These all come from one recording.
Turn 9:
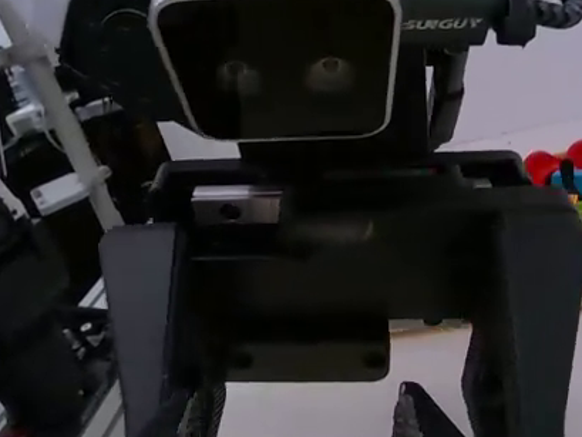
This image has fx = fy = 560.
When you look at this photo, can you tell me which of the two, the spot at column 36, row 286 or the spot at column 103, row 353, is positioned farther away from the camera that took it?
Farther: the spot at column 103, row 353
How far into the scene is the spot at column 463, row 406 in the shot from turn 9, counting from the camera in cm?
It's about 37.9 centimetres away.
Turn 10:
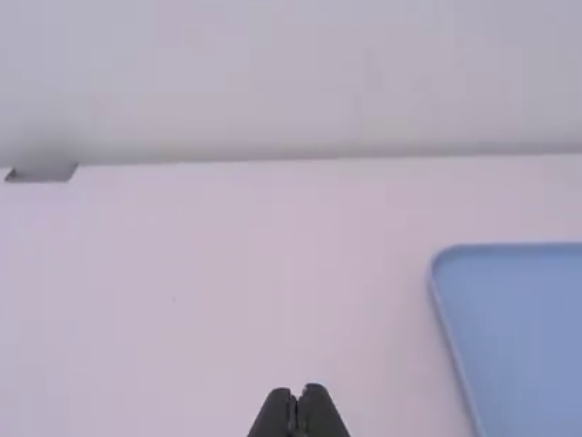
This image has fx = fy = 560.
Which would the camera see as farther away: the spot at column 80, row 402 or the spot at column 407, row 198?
The spot at column 407, row 198.
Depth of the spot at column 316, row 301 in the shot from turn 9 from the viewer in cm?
15.1 centimetres or so.
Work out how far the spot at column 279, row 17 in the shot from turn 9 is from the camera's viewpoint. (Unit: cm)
9.2 centimetres, roughly.
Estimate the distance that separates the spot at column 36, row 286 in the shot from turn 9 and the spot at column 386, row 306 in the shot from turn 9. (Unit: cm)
approx 31.9 centimetres
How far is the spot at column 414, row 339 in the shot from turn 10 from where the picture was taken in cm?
Its depth is about 36.3 centimetres.
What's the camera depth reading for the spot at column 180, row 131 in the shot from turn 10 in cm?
58.1 centimetres.
